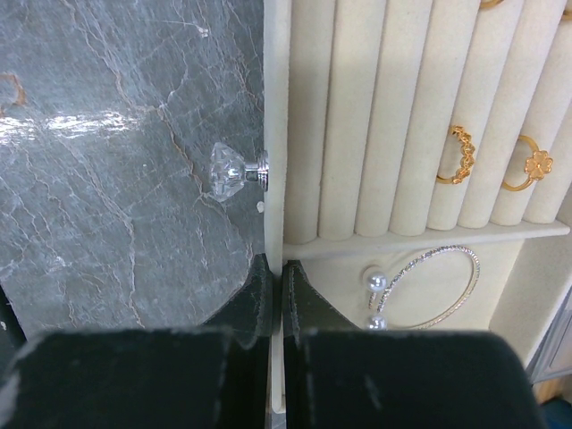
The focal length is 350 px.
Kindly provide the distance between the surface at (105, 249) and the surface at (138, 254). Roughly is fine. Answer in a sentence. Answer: The actual distance between the surface at (105, 249) and the surface at (138, 254) is close to 0.02 m.
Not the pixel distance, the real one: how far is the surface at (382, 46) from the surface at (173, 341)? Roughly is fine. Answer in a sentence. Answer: The real-world distance between the surface at (382, 46) and the surface at (173, 341) is approximately 0.13 m.
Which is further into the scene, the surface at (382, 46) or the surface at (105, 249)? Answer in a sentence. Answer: Between the surface at (382, 46) and the surface at (105, 249), the object deeper in the scene is the surface at (105, 249).
